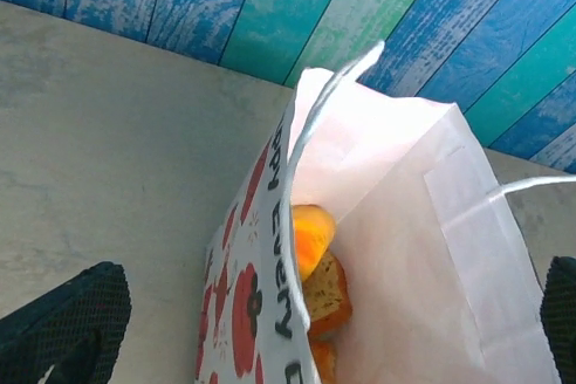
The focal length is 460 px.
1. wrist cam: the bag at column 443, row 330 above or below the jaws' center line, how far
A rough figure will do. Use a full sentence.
Relative to where the jaws point in the wrist view, the bag is 176 mm down.
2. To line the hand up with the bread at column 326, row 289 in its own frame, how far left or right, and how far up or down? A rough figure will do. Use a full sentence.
The sideways and vertical offset from the gripper's axis to the bread at column 326, row 289 is 7 mm left and 228 mm down.
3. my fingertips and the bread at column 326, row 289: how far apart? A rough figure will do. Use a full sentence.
Measured at the fingertips, my distance to the bread at column 326, row 289 is 312 mm.
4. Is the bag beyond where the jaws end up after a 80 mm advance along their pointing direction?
yep
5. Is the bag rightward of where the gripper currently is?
yep
